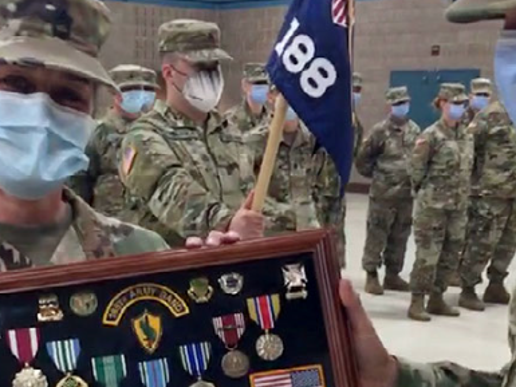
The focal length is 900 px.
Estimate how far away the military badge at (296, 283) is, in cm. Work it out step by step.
Edges: (294, 263), (294, 299)
Physical size ≈ 5.2 cm
Size in the image = 299 - 263 = 36 px
Depth = focal length · physical size / size in the image = 900 · 5.2 / 36 = 130.0 cm
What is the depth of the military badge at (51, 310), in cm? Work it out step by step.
Edges: (50, 293), (50, 322)
Physical size ≈ 4.0 cm
Size in the image = 322 - 293 = 29 px
Depth = focal length · physical size / size in the image = 900 · 4.0 / 29 = 124.1 cm
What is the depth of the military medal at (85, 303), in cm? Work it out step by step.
Edges: (69, 303), (97, 303)
Physical size ≈ 4.0 cm
Size in the image = 97 - 69 = 28 px
Depth = focal length · physical size / size in the image = 900 · 4.0 / 28 = 128.6 cm
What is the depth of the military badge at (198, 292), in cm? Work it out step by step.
Edges: (200, 276), (200, 303)
Physical size ≈ 3.9 cm
Size in the image = 303 - 276 = 27 px
Depth = focal length · physical size / size in the image = 900 · 3.9 / 27 = 130.0 cm
